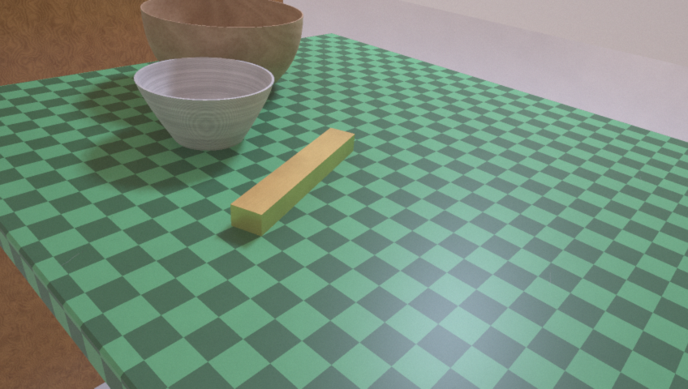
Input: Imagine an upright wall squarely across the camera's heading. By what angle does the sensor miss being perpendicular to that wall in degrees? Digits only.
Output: 59
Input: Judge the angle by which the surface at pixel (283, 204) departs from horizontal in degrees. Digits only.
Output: 90
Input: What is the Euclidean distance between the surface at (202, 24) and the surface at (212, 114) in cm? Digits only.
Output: 29
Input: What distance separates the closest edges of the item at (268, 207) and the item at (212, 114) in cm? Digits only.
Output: 6
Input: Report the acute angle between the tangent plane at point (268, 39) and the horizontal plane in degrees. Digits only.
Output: 86
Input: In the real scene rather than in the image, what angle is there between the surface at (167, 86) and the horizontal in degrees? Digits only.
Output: 65
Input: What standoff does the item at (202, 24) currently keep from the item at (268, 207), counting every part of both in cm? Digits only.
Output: 12
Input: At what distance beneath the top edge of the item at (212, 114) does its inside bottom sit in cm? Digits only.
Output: 5
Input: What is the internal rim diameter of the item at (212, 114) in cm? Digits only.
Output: 12
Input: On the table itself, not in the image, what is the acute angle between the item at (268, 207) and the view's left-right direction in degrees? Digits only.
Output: 66
